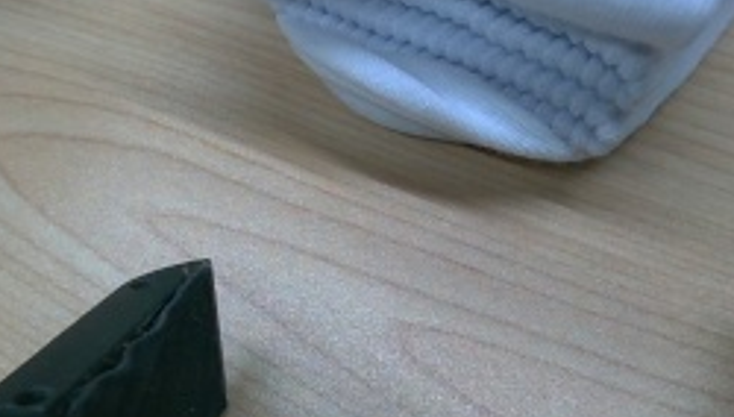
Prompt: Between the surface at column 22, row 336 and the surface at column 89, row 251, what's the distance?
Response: Around 0.02 m

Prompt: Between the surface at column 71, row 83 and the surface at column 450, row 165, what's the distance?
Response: Around 0.08 m

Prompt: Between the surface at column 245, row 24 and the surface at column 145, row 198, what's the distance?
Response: Around 0.05 m

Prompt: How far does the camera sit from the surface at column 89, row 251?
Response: Around 0.12 m

